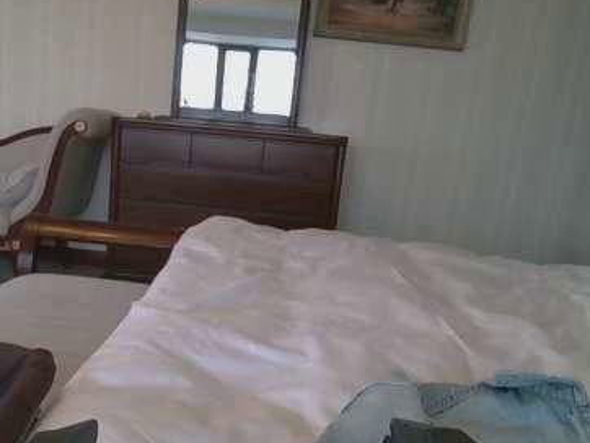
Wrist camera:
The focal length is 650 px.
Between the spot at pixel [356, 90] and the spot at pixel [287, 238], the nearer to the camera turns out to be the spot at pixel [287, 238].
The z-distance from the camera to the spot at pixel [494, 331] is 3.3ft.
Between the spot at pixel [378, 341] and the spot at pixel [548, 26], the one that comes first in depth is the spot at pixel [378, 341].
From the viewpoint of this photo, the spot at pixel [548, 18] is 12.3ft away.
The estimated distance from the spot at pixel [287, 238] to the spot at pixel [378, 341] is 2.6ft.
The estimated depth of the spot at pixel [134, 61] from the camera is 11.9ft.
